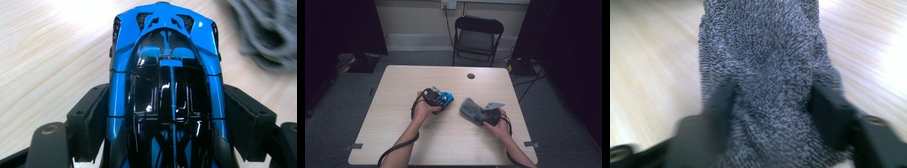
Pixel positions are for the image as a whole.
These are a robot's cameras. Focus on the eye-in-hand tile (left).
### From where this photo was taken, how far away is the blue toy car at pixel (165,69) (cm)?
7.9 cm

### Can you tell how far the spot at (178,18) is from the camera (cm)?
9.5 cm

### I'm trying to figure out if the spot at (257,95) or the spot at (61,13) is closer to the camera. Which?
the spot at (257,95)

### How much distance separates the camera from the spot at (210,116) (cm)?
7.6 cm

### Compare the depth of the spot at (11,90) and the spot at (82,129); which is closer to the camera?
the spot at (82,129)

